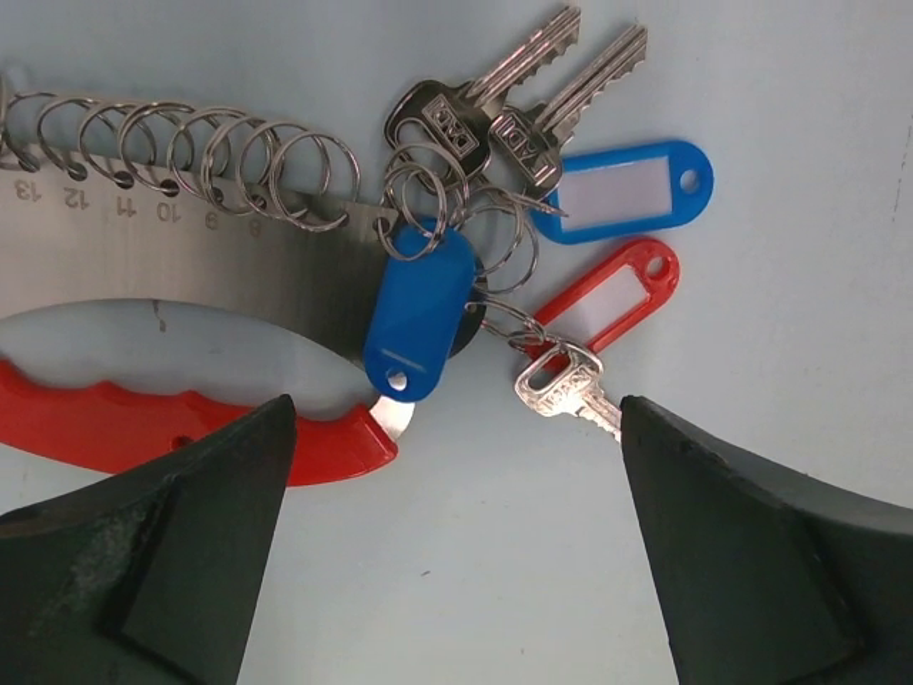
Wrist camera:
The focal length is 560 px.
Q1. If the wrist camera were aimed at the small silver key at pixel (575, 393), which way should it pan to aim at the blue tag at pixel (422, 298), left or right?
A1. left

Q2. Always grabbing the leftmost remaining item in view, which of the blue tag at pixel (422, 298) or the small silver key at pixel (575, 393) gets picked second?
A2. the small silver key

